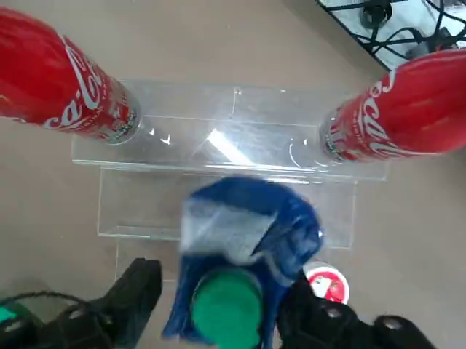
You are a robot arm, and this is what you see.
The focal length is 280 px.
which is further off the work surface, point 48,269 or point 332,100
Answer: point 332,100
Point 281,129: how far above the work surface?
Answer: 0.155 m
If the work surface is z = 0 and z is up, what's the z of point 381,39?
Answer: 0.000 m
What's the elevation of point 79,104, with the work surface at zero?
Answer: 0.251 m
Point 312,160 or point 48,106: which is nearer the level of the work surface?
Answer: point 312,160
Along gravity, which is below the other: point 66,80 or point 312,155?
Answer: point 312,155
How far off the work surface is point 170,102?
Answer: 0.158 m
